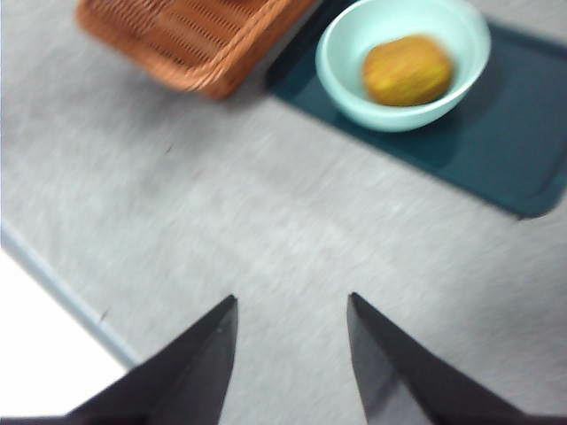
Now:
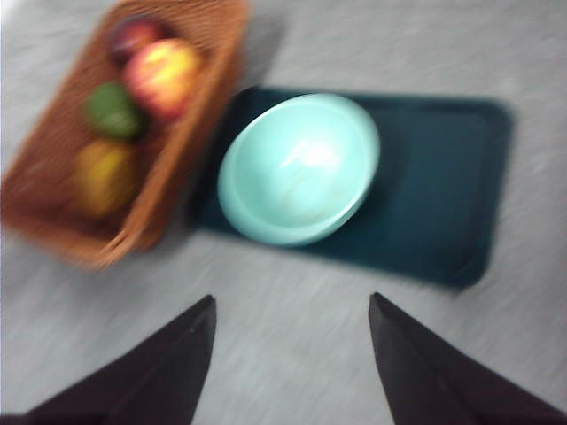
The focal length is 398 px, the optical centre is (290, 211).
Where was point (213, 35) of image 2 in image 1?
out of view
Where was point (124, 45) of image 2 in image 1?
out of view
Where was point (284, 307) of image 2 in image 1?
[341, 187]
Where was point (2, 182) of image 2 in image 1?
out of view
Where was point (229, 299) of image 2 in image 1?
[287, 165]
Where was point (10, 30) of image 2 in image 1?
out of view
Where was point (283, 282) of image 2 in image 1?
[345, 164]
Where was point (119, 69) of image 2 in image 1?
out of view
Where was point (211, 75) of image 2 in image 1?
out of view
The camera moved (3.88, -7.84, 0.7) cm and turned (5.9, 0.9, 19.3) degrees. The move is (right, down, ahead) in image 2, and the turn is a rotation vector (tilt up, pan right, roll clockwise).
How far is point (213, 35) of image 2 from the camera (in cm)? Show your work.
Match in image 1: out of view, so can't triangulate
Estimated depth ≈ 43.5 cm
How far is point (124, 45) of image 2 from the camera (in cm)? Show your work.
Match in image 1: out of view, so can't triangulate
Estimated depth ≈ 42.8 cm
